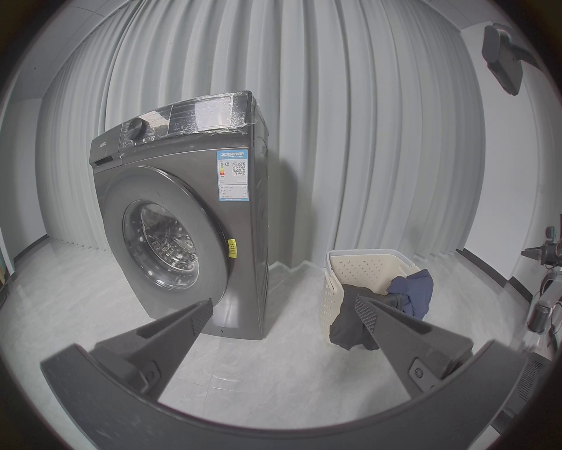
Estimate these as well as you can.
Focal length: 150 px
**Report the point-to-point distance between the spot at pixel (291, 174) and the spot at pixel (175, 266).
[A] 143.6 cm
[B] 71.1 cm**
B

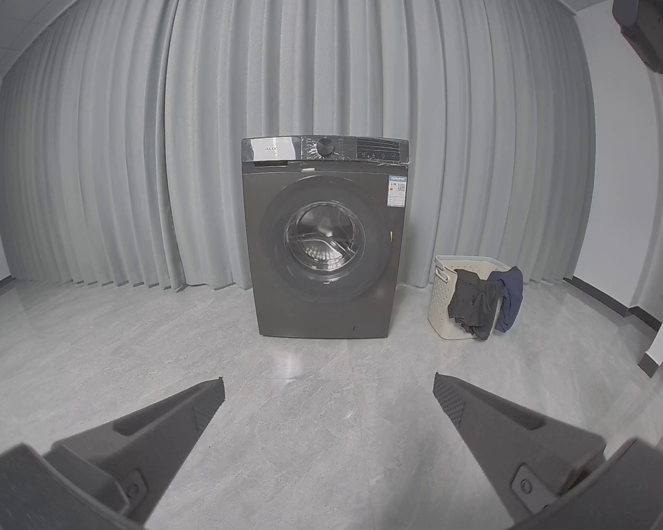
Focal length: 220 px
**Report the point-to-point distance between the spot at pixel (398, 102) and the spot at pixel (385, 84).
[A] 63.5 cm
[B] 7.2 cm
[C] 14.8 cm
[D] 30.7 cm**
C

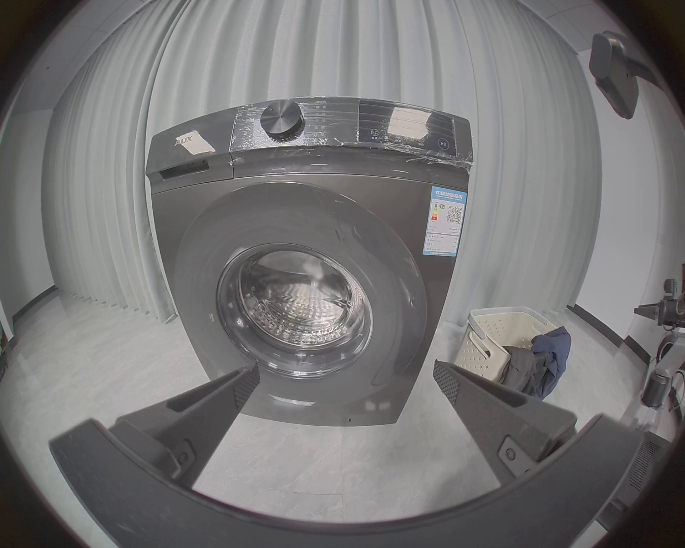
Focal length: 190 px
**Report the point-to-point distance between the spot at pixel (425, 400) and the spot at pixel (211, 263).
[A] 82.4 cm
[B] 117.8 cm
[C] 57.7 cm**
A

